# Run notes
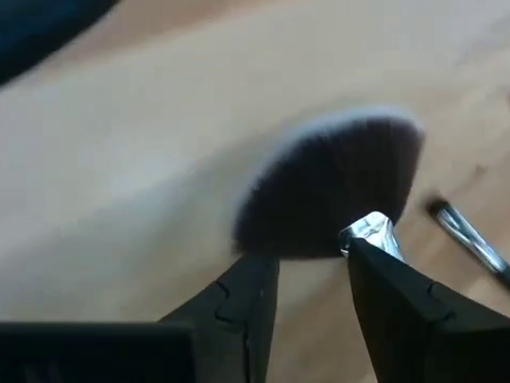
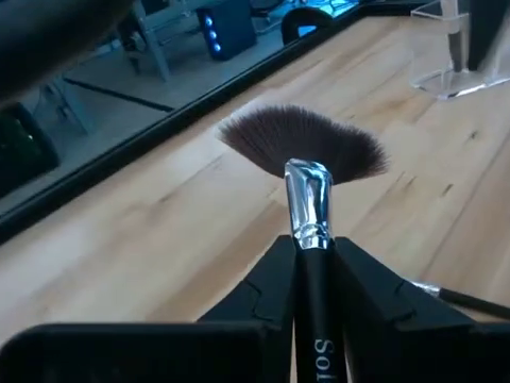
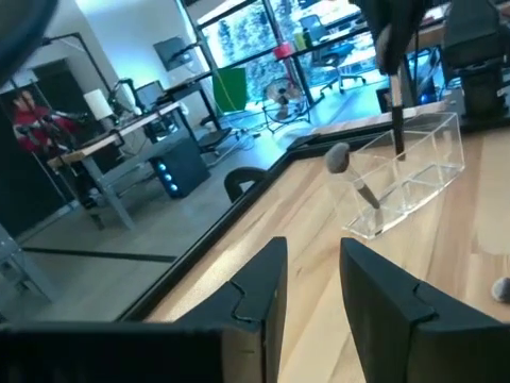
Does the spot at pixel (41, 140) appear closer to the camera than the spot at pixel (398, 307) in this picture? nope
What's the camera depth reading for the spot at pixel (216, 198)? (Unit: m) 3.239
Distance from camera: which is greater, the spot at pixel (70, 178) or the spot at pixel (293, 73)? spot at pixel (293, 73)
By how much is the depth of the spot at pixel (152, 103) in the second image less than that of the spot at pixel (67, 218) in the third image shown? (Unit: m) 1.727
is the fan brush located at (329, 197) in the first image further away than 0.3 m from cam nope
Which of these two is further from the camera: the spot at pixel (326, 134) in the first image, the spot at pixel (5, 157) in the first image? spot at pixel (326, 134) in the first image
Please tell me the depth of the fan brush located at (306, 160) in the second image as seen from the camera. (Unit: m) 0.146
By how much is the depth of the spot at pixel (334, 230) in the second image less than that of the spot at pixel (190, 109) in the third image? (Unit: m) 4.728
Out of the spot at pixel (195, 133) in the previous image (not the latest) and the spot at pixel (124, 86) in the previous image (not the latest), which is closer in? spot at pixel (195, 133) in the previous image (not the latest)
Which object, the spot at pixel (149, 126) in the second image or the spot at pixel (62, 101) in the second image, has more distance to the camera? spot at pixel (62, 101) in the second image
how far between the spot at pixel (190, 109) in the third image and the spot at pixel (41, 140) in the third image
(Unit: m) 1.947
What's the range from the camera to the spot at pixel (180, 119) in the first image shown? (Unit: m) 0.120
